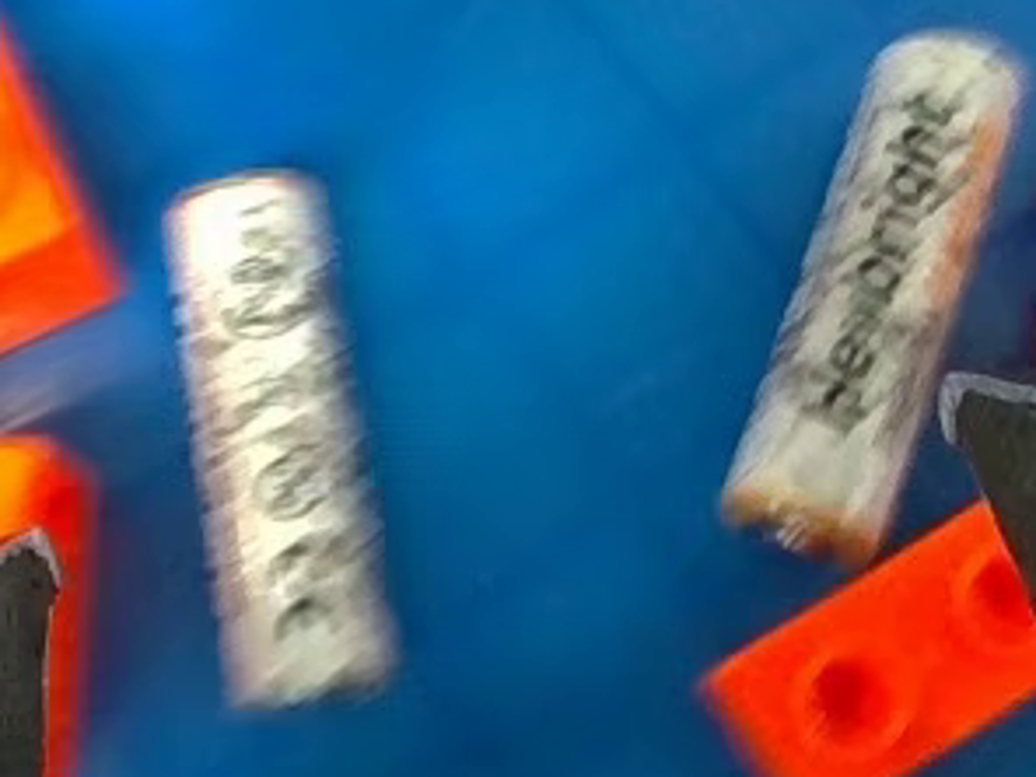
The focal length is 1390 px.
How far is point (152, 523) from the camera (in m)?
0.13
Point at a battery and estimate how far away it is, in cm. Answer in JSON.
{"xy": [841, 414], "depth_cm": 11.8}
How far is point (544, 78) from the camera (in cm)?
14.0
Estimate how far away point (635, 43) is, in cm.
14.1
